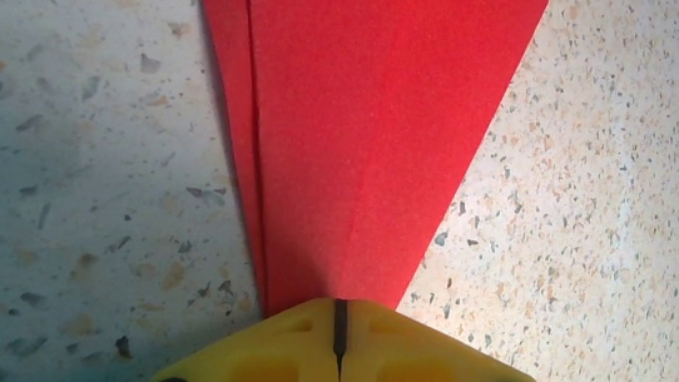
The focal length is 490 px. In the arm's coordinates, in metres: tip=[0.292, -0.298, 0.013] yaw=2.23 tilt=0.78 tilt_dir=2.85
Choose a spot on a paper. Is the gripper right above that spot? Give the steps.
Paper: at (372, 36)
Spot straight below the gripper: (327, 320)
Offset right in the picture ≈ 0.009 m
Offset up in the picture ≈ 0.055 m
Picture right, in the arm's axes = (cos(yaw), sin(yaw)) = (cos(2.23), sin(2.23)) = (-0.612, 0.790)
Picture up, in the arm's axes = (-sin(yaw), cos(yaw)) = (-0.790, -0.612)
Move = offset right × picture right + offset up × picture up = 0.009 × (-0.612, 0.790) + 0.055 × (-0.790, -0.612) = (-0.049, -0.027) m
Target = tip + move = (0.292, -0.298) + (-0.049, -0.027) = (0.243, -0.325) m
Length of the move = √((-0.049)² + (-0.027)²) = 0.056 m
Lined up (within 0.02 m)? 0.056 ≥ 0.02, so no
